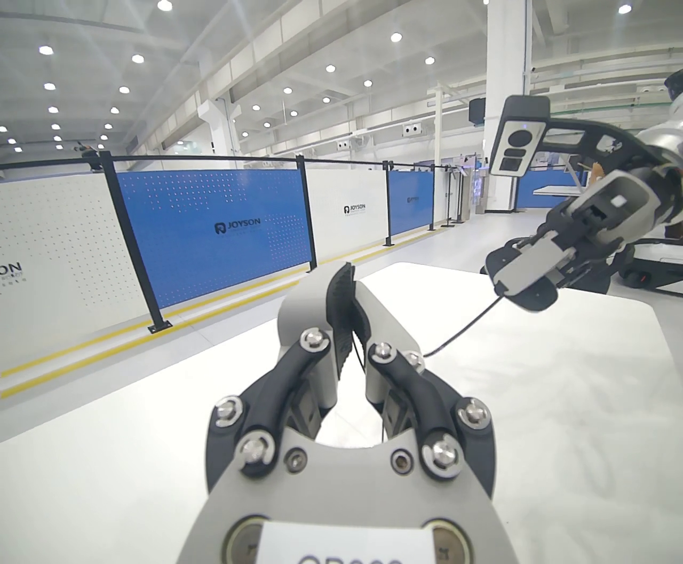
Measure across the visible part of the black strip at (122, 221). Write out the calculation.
Actual span ≈ 113.0 cm
Edges: (99, 156), (161, 330)
Apparent span = √((161 - 99)² + (330 - 156)²) = 185 px
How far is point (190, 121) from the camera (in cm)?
520.3
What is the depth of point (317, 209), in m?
2.697
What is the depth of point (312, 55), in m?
4.719
